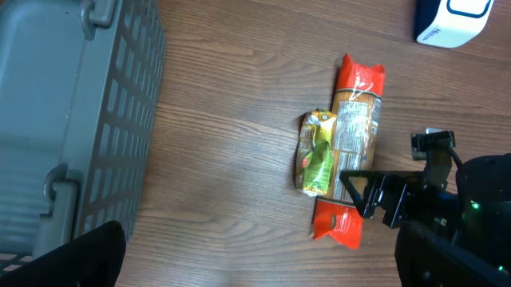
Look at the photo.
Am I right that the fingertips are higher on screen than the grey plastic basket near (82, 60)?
No.
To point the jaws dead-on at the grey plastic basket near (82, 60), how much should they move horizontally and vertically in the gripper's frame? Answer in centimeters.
Jog 11.8 cm to the left and 4.6 cm up.
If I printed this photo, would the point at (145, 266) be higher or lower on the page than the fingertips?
In the photo, the point at (145, 266) appears lower than the fingertips.
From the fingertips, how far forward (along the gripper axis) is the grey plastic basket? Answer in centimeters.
11.0 cm in the pointing direction.
